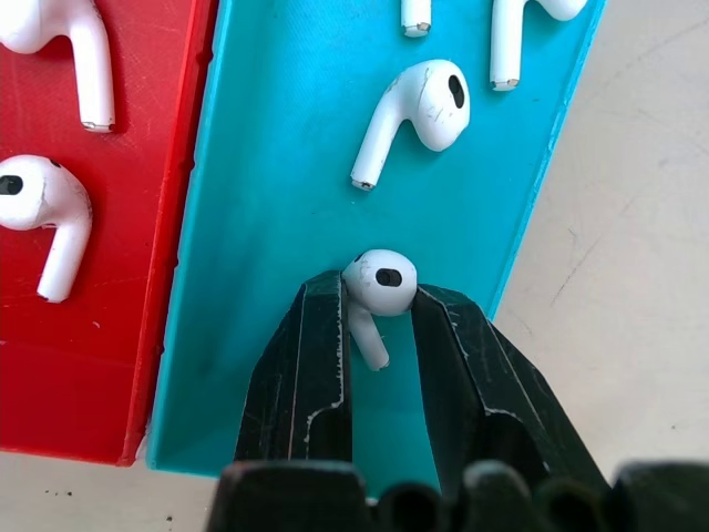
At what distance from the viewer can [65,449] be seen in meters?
0.092

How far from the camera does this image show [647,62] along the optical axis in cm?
11.6

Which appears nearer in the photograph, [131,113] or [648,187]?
[131,113]

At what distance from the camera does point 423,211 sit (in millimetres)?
106

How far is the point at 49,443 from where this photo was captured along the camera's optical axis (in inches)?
3.61

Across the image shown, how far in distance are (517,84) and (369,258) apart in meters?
0.054

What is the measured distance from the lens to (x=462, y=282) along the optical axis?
11.2 centimetres

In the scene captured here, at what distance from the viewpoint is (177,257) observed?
8.4 centimetres

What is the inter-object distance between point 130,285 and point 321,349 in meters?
0.062

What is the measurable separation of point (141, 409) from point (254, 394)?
1.61 inches

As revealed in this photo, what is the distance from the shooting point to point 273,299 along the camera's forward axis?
4.24 inches

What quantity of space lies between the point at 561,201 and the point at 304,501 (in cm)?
10.8

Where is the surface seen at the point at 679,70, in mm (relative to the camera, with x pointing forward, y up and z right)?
(118, 53, 90)

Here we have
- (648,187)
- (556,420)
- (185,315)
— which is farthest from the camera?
(648,187)

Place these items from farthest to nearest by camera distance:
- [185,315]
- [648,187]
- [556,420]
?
[648,187] → [185,315] → [556,420]

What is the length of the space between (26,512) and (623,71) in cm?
20.3

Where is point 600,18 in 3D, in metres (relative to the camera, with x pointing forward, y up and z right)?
(0.103, 0.059, 0.060)

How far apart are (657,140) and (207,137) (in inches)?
4.80

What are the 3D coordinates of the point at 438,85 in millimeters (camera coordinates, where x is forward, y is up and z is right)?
(88, 36, 18)

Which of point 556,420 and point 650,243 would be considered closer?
point 556,420

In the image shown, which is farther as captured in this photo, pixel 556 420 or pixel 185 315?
pixel 185 315

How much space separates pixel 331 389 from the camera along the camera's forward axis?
62 mm

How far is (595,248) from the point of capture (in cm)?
12.9
